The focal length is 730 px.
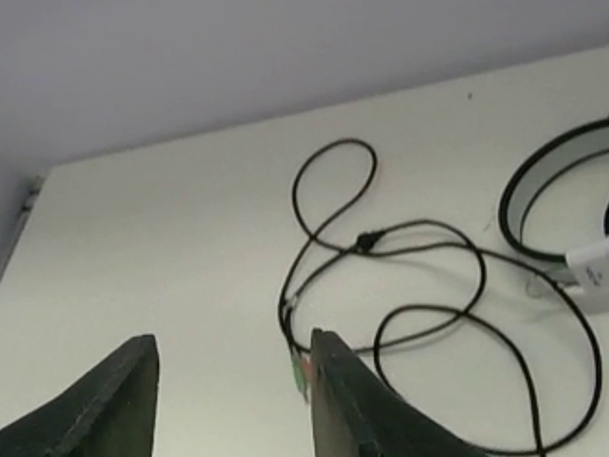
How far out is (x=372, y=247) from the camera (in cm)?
68.6

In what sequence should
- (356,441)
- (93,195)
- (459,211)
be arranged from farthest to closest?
(93,195)
(459,211)
(356,441)

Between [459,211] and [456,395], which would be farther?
[459,211]

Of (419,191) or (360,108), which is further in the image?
(360,108)

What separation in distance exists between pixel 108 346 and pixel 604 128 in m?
0.53

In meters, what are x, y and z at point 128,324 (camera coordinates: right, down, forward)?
(-0.191, 0.105, 0.782)

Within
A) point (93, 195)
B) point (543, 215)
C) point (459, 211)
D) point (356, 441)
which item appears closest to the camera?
point (356, 441)

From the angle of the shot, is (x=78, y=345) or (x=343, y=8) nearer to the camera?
(x=343, y=8)

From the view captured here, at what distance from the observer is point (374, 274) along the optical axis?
67.0 centimetres

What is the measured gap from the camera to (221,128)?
90.6cm

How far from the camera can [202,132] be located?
0.92 meters

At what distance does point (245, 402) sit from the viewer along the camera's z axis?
0.65 m

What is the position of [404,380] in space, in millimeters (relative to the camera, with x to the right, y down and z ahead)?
(80, 123, 596)

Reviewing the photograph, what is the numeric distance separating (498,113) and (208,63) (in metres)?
0.32

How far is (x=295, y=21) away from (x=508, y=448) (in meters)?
0.46

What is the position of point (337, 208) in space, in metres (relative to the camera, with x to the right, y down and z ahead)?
(0.032, -0.020, 0.737)

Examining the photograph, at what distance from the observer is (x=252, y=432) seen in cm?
63.3

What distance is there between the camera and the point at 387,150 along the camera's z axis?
750mm

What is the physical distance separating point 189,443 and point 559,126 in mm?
438

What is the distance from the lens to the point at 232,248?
0.78 metres

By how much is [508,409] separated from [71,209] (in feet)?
2.10

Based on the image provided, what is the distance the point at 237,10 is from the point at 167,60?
0.12 m

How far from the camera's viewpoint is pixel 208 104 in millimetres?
876
